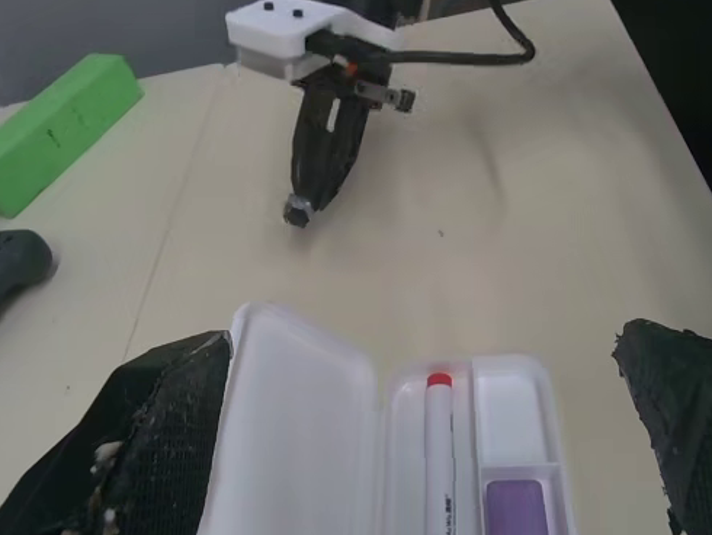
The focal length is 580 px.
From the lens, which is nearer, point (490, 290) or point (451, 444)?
point (451, 444)

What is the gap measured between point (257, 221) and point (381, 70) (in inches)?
6.10

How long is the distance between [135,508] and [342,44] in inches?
10.79

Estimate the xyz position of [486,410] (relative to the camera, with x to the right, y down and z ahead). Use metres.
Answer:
(0.066, 0.073, 0.285)

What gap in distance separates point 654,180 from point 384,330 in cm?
20.1

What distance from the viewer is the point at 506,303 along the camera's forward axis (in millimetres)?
328

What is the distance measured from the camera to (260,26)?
0.930ft

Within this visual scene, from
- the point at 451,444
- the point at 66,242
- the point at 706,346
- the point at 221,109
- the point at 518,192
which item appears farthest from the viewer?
the point at 221,109

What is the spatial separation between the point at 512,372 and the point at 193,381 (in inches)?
9.37

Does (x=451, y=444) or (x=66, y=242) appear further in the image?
(x=66, y=242)

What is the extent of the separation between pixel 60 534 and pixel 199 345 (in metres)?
0.04

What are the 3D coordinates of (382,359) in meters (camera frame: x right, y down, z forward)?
(0.015, 0.053, 0.322)

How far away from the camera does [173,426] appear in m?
0.07

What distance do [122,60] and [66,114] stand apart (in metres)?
0.09

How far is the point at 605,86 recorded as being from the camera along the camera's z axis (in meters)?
0.44

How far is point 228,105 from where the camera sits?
0.57m

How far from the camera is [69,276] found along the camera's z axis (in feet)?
1.48

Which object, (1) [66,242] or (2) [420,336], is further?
(1) [66,242]

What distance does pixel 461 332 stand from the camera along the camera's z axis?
12.64 inches

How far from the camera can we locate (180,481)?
76 millimetres

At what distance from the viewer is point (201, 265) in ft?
1.37

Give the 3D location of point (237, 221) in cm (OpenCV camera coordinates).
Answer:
(-8.9, -3.4, 43.8)

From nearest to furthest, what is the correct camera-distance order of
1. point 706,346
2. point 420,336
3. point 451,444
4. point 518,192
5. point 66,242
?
1. point 706,346
2. point 451,444
3. point 420,336
4. point 518,192
5. point 66,242
